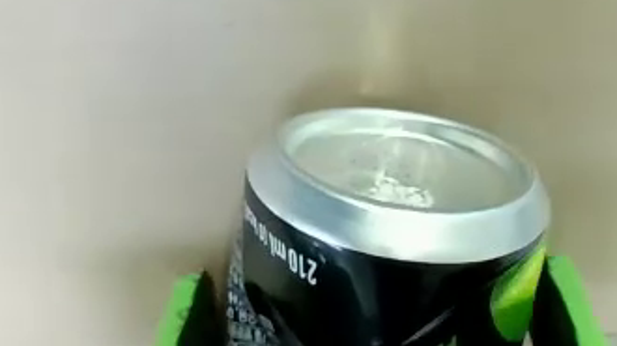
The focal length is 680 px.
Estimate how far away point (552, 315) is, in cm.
11.8
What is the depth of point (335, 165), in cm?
11.1
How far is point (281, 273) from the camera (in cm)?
10.3
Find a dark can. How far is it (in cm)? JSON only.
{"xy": [387, 253], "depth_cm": 9.6}
